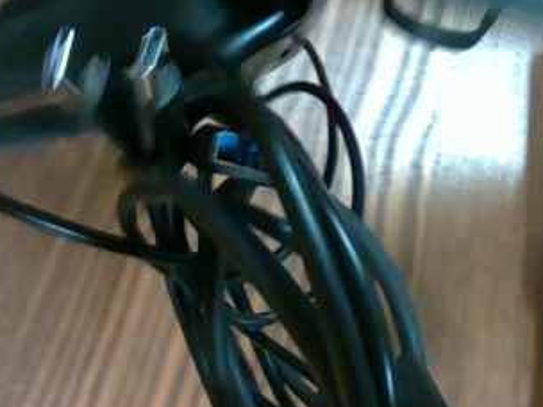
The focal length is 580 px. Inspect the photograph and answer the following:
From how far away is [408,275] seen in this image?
26.6 cm

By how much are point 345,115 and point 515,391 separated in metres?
0.157

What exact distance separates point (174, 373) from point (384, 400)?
168 mm

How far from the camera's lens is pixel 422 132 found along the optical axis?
29.1 cm

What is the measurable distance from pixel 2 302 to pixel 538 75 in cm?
29.6

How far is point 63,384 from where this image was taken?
0.219m

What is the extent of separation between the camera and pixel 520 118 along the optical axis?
0.314 m

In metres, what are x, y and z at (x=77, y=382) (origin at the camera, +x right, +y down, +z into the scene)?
(-0.065, 0.062, 0.221)

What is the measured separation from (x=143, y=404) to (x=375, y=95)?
17.3cm

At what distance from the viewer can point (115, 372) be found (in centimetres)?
22.5

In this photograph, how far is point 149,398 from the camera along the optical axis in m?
0.225

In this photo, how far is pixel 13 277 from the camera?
0.737 feet

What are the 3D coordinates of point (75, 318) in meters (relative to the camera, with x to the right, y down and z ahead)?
(-0.068, 0.041, 0.226)

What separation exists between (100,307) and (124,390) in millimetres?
31

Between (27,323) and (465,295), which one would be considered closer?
(27,323)

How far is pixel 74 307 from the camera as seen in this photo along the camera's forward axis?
0.745ft

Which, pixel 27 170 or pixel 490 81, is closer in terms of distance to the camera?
pixel 27 170

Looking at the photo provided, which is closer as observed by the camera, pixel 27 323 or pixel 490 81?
pixel 27 323

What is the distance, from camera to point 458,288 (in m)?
0.273

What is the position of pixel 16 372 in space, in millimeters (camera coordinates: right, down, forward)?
(-83, 57, 217)

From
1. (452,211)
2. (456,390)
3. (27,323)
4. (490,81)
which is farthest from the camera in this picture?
(490,81)

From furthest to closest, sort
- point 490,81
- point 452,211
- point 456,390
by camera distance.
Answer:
point 490,81, point 452,211, point 456,390

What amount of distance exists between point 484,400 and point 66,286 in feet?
0.607
